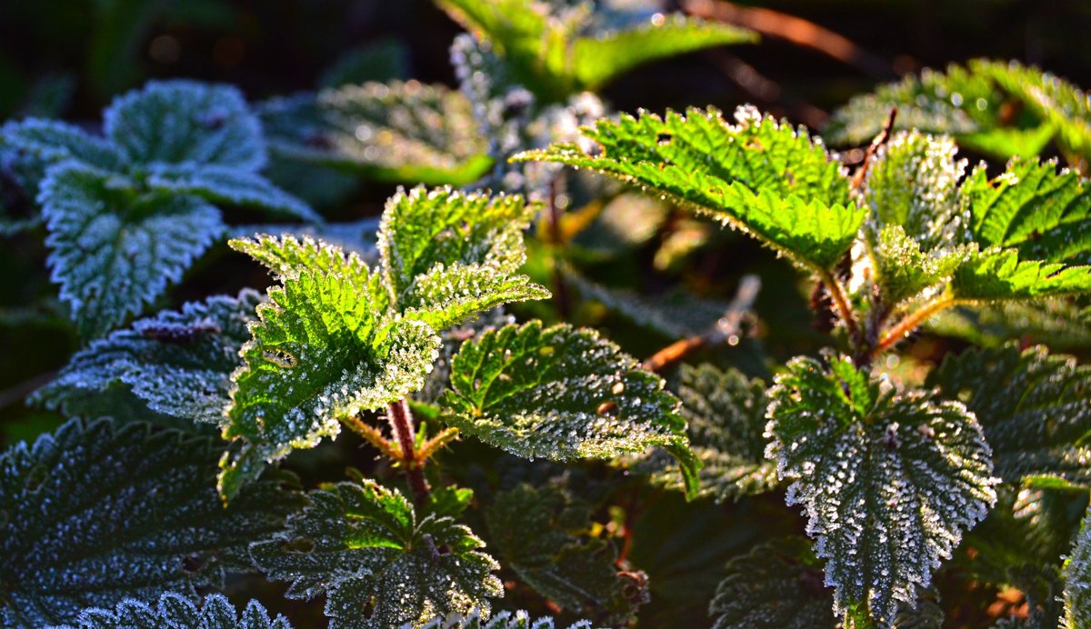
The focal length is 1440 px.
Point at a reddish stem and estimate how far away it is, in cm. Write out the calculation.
Location: (407, 447)
Endpoints: (396, 401), (422, 502)
Apparent span = √((422 − 396)² + (502 − 401)²) = 104 px
True span ≈ 1.6 cm
Depth = focal length × true span ÷ apparent span = 1440 × 1.6 ÷ 104 = 22.2 cm
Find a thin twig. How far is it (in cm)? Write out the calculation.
Location: (714, 334)
Endpoints: (649, 371), (760, 289)
Apparent span = √((760 − 649)² + (371 − 289)²) = 138 px
True span ≈ 2.8 cm
Depth = focal length × true span ÷ apparent span = 1440 × 2.8 ÷ 138 = 29.2 cm
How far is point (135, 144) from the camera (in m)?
0.31
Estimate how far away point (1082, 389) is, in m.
0.23
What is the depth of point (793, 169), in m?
0.23
